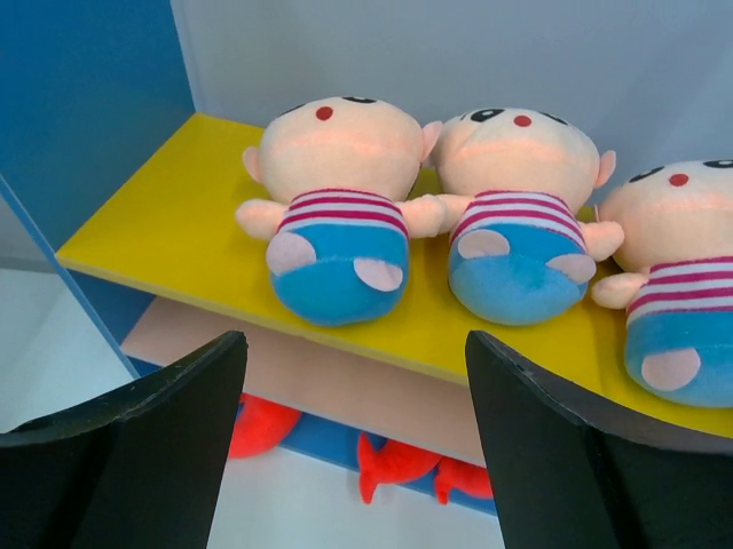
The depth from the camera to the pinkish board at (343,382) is 16 inches.
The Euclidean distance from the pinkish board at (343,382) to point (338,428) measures 5 inches.
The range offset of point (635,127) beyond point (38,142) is 6 inches.
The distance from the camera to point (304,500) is 19 inches.
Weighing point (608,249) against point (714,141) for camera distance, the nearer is point (608,249).
